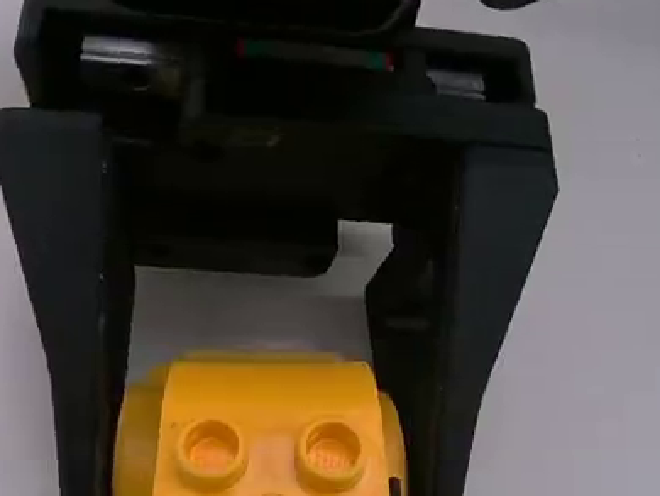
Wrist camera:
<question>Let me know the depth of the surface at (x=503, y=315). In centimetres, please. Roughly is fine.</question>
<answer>The depth is 12 centimetres.</answer>
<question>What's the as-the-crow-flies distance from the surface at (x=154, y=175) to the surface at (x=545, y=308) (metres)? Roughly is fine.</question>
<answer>roughly 0.12 metres</answer>
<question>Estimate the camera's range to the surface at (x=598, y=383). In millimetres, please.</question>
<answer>182 millimetres, roughly.</answer>
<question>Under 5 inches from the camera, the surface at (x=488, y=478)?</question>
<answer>no</answer>
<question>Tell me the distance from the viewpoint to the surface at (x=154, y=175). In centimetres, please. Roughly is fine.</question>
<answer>14 centimetres, roughly.</answer>
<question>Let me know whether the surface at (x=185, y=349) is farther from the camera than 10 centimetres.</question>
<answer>yes</answer>
